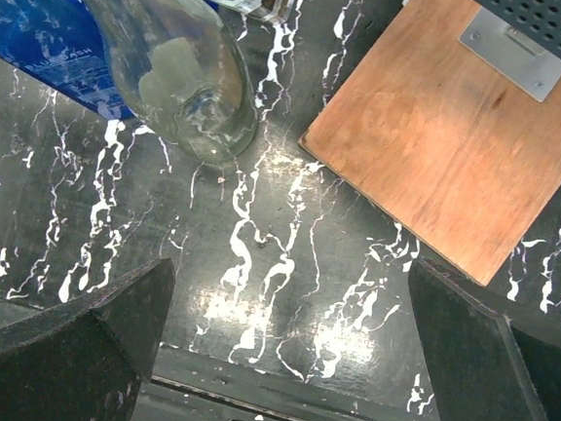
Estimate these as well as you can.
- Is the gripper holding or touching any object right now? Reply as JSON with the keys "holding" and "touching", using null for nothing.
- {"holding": null, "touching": null}
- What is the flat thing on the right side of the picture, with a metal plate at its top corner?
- a wooden board
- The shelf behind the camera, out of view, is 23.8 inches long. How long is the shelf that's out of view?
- 23.8 inches
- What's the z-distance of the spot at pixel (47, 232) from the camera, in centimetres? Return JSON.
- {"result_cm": 40.4}
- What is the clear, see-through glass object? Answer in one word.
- bottle
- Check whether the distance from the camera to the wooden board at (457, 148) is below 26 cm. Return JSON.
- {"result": false}
